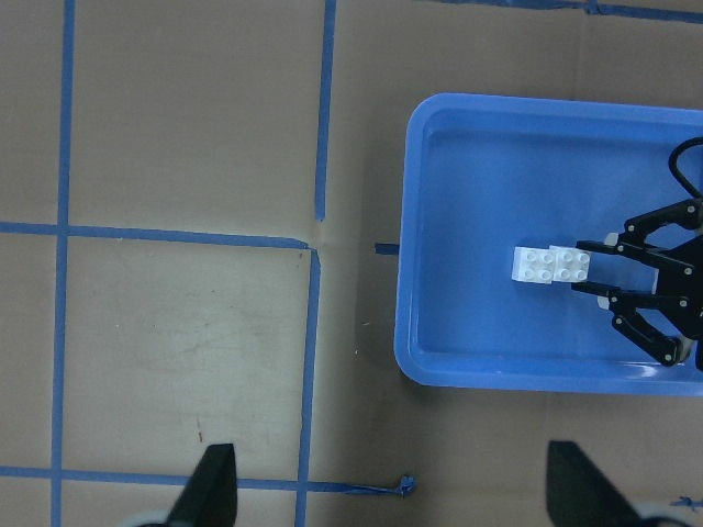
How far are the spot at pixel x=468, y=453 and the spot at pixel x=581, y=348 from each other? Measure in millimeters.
~154 mm

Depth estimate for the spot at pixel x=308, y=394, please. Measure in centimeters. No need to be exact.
50 cm or so.

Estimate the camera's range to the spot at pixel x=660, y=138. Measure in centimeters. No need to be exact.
Close to 49 cm.

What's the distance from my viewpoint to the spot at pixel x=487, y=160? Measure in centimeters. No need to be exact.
Depth: 49 cm.

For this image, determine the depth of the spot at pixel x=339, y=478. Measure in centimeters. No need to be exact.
Roughly 51 cm.

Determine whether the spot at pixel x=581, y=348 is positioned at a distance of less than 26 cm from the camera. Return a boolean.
false

